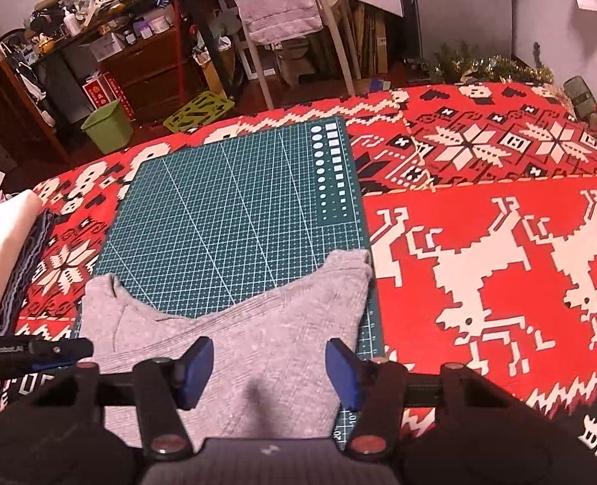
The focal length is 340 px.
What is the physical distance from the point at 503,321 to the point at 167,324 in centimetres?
26.6

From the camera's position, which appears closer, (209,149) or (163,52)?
(209,149)

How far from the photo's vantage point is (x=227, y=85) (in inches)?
62.69

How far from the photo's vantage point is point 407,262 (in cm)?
26.9

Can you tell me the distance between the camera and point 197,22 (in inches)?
52.13

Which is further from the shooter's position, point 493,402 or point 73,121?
point 73,121

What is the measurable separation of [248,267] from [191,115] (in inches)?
59.50

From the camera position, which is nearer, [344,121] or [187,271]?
[187,271]

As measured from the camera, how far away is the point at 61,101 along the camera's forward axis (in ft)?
6.327

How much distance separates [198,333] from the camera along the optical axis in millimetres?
247

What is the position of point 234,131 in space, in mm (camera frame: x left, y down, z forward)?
(90, -162, 470)

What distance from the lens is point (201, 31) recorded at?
53.45 inches

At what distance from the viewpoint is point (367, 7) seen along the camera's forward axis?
130.0 centimetres

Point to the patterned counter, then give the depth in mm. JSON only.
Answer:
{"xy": [489, 244], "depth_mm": 260}

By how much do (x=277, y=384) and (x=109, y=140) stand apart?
192.3cm

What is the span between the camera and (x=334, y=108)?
1.472ft

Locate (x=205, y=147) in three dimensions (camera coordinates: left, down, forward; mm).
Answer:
(127, -134, 453)

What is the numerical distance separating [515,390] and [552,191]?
211 millimetres
